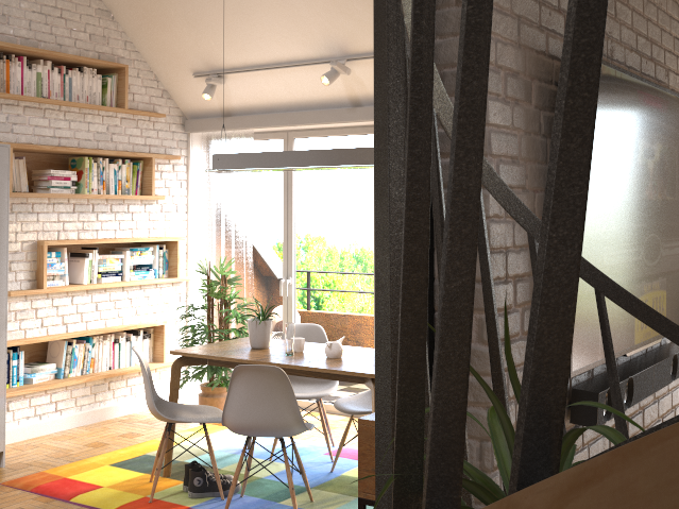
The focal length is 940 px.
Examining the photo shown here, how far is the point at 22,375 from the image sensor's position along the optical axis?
21.8 ft

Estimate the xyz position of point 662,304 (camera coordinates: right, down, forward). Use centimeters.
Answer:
(107, 16, 325)

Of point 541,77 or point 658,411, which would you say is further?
point 658,411

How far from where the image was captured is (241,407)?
4.83 meters

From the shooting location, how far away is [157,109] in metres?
7.62

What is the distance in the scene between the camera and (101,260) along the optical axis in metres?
7.19

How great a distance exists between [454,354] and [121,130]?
6517 millimetres

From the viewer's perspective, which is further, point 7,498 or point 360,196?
point 360,196

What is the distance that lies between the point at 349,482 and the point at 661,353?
271 centimetres

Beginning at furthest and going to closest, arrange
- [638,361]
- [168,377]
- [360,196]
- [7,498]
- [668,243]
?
[168,377] → [360,196] → [7,498] → [668,243] → [638,361]

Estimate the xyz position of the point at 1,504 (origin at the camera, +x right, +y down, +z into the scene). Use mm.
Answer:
(-1827, 1346, 5130)

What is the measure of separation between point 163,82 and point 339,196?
1.75 meters

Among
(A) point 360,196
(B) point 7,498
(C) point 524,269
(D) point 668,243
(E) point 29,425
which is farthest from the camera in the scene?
(A) point 360,196

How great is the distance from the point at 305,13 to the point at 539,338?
19.0 feet

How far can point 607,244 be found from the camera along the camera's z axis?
2.69m

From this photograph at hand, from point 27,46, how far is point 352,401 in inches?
129

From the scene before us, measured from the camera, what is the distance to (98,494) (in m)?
5.27

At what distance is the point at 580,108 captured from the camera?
0.88 m

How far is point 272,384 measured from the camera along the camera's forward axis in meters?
4.77

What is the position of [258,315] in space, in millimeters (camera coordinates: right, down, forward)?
(-490, 363, 5726)

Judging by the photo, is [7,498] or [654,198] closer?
[654,198]

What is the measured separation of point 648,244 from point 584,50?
7.66ft

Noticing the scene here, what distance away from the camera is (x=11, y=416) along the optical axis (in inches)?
255
